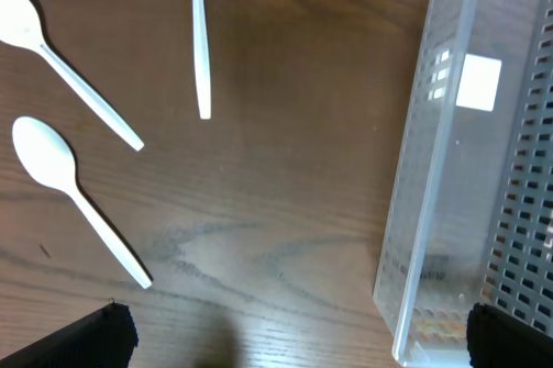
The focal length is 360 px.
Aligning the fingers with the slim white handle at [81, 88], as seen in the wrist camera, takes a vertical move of 27 millimetres up.
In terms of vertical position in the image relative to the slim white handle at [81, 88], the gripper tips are further down.
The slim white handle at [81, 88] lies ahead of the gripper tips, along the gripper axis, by 219 millimetres.
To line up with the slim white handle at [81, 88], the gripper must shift left.
